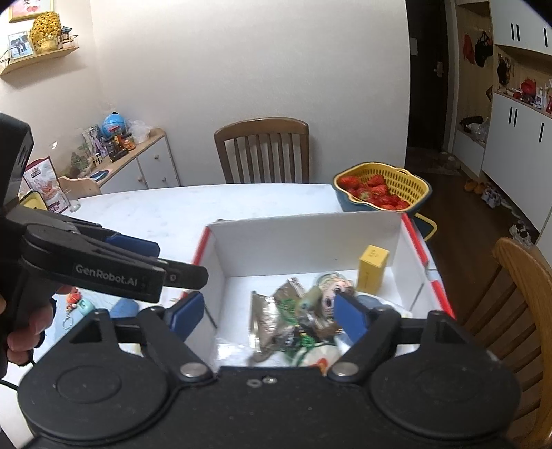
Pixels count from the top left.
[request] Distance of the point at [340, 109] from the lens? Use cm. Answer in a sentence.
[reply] The point at [340, 109] lies at roughly 110.5 cm from the camera.
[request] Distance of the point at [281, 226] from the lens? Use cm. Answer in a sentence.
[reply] The point at [281, 226] lies at roughly 35.4 cm from the camera.
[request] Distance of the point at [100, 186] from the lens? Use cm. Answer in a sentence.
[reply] The point at [100, 186] lies at roughly 83.0 cm from the camera.
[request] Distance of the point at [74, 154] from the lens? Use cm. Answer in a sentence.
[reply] The point at [74, 154] lies at roughly 89.9 cm from the camera.
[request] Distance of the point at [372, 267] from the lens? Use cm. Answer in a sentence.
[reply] The point at [372, 267] lies at roughly 31.0 cm from the camera.
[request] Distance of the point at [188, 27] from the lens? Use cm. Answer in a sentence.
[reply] The point at [188, 27] lies at roughly 89.5 cm from the camera.
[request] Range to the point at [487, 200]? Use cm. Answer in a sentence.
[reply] The point at [487, 200] sits 166.3 cm from the camera.
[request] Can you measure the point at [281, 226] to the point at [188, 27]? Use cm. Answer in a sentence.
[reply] The point at [281, 226] and the point at [188, 27] are 121.2 cm apart.
